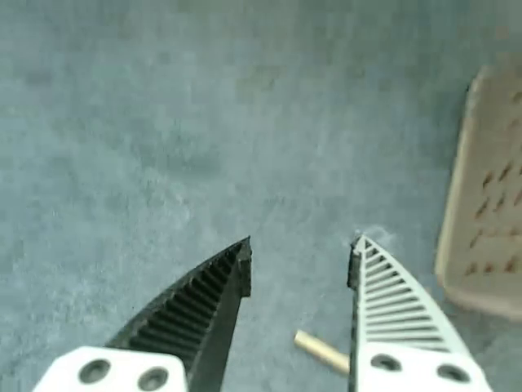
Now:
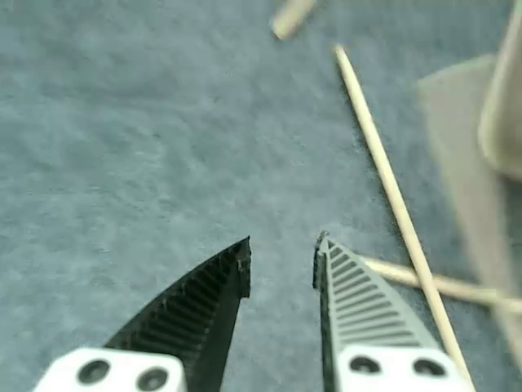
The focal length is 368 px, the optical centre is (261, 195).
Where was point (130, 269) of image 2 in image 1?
[122, 299]
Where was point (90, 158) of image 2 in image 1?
[120, 198]
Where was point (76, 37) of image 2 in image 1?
[142, 106]
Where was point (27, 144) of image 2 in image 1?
[71, 173]
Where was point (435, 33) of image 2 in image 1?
[405, 180]
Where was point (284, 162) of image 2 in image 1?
[277, 242]
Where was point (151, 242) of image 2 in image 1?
[149, 281]
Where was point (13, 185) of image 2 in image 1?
[45, 203]
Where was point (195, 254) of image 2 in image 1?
hidden
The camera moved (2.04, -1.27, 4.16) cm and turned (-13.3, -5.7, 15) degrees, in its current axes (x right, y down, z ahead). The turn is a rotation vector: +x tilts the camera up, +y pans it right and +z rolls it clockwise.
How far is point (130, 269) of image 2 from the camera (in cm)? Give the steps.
Same point in image 1: (122, 299)
Lens distortion: small
Corrected for the turn = (122, 299) rotated by (13.3, 5.7, -15) degrees = (186, 235)
Parallax in x = 186 − 130 = 56 px
Pixels from centre = 186 − 261 = -75 px
Depth = (focal length × move right − pixels from centre × move ahead) ÷ parallax = (368 × 2.04 − (-75) × 4.16) ÷ 56 = (750.72 − (-312)) ÷ 56 = 1062.72 ÷ 56 = 19.0 cm
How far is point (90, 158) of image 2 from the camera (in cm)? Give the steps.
Same point in image 1: (120, 198)
Lens distortion: small
Corrected for the turn = (120, 198) rotated by (13.3, 5.7, -15) degrees = (153, 145)
Parallax in x = 153 − 90 = 63 px
Pixels from centre = 153 − 261 = -108 px
Depth = (focal length × move right − pixels from centre × move ahead) ÷ parallax = (368 × 2.04 − (-108) × 4.16) ÷ 63 = (750.72 − (-449.28)) ÷ 63 = 1200 ÷ 63 = 19.0 cm
